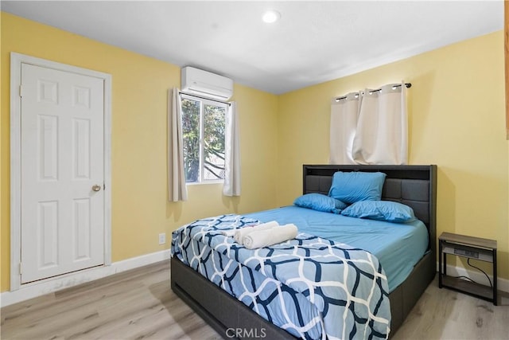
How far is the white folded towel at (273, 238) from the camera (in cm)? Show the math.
Edge pixels: (242, 243), (298, 230)
Actual size: about 39.6 cm
Size in the image = sqrt((298 - 242)^2 + (243 - 230)^2) = 57 px
Focal length: about 240 px
Depth = focal length * actual size / size in the image = 240 * 39.6 / 57 = 166.7 cm
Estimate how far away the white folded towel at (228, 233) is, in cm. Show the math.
Edge pixels: (222, 231), (237, 230)
Actual size: about 11.9 cm
Size in the image = sqrt((237 - 222)^2 + (231 - 230)^2) = 15 px
Depth = focal length * actual size / size in the image = 240 * 11.9 / 15 = 190.4 cm
